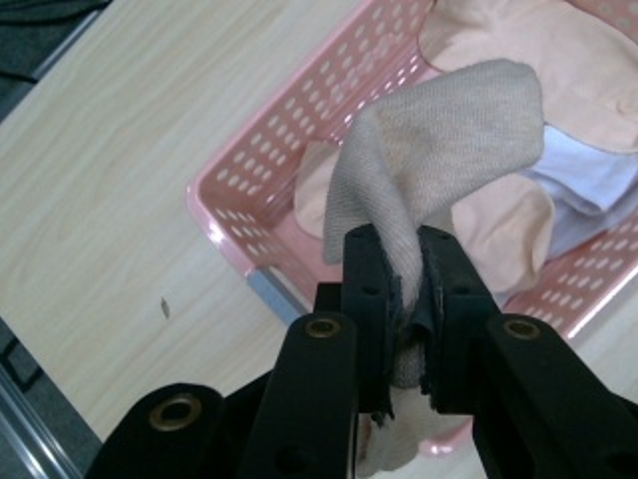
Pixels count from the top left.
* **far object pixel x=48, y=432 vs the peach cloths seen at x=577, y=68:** pixel x=48, y=432
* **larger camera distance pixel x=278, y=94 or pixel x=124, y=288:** pixel x=124, y=288
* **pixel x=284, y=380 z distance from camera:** 6 cm
